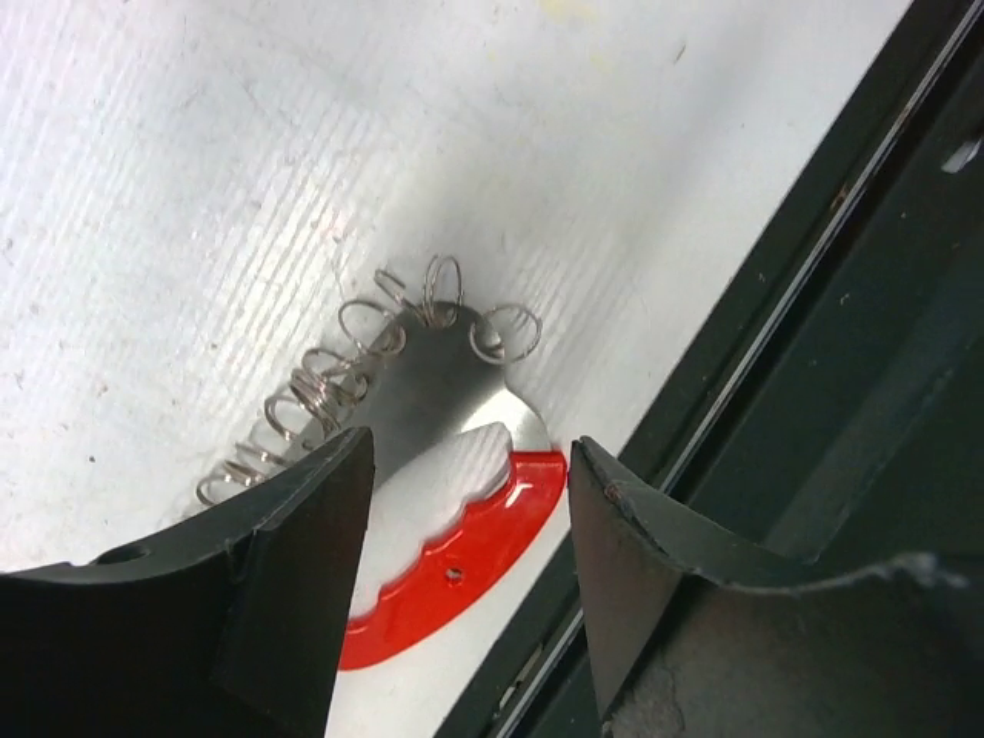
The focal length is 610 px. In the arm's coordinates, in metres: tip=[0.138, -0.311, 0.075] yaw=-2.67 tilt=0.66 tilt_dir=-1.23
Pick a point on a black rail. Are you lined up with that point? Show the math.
Black rail: at (800, 354)
Where the gripper would land, going straight down: (459, 386)
Offset right in the picture ~ 0.124 m
Offset up in the picture ~ 0.010 m
Picture right, in the arm's axes = (cos(yaw), sin(yaw)) = (cos(-2.67), sin(-2.67)) = (-0.891, -0.454)
Picture up, in the arm's axes = (-sin(yaw), cos(yaw)) = (0.454, -0.891)
Move = offset right * picture right + offset up * picture up = 0.124 * (-0.891, -0.454) + 0.010 * (0.454, -0.891) = (-0.106, -0.065) m
New position = tip + move = (0.138, -0.311) + (-0.106, -0.065) = (0.032, -0.376) m
Distance to move = sqrt((-0.106)**2 + (-0.065)**2) = 0.124 m
Lined up (within 0.02 m)? 0.124 >= 0.02, so no
